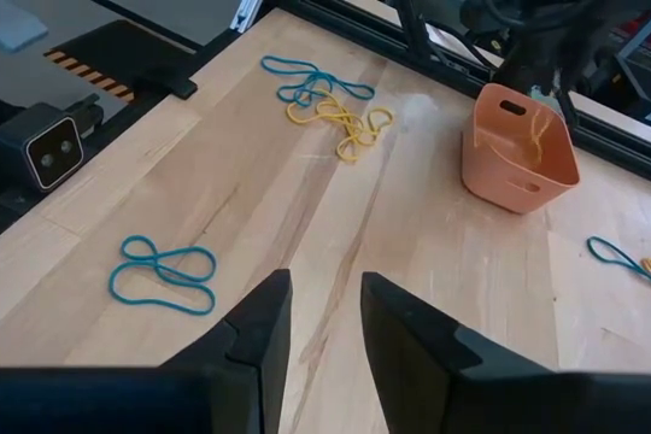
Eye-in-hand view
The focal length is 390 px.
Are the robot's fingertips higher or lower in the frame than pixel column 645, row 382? higher
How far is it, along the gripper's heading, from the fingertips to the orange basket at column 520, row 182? ~11.0 in
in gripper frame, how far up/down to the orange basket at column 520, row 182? 1.7 in down
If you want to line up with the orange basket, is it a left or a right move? right
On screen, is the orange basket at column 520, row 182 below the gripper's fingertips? no
